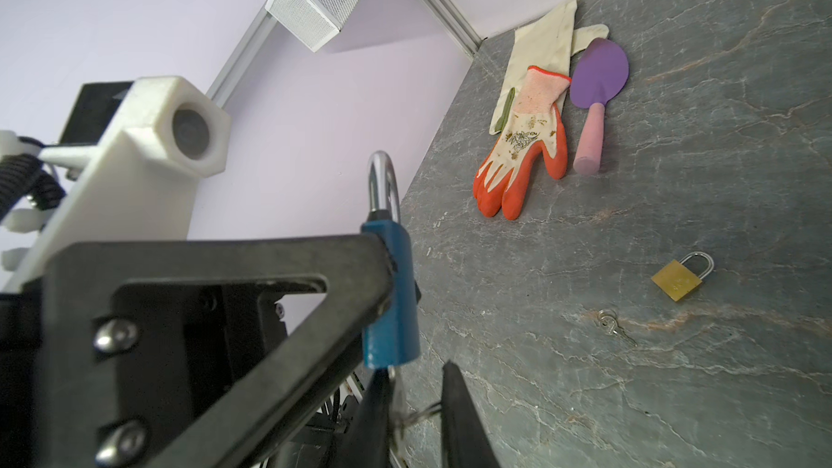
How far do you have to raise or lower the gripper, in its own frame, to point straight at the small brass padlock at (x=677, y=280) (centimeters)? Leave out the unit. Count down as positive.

+7.7

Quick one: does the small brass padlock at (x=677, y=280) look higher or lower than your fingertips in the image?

higher

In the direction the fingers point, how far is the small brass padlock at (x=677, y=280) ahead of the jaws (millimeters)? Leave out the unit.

136

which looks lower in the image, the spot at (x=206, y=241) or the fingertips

the fingertips

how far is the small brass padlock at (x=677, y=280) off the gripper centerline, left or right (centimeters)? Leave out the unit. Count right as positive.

+21.8

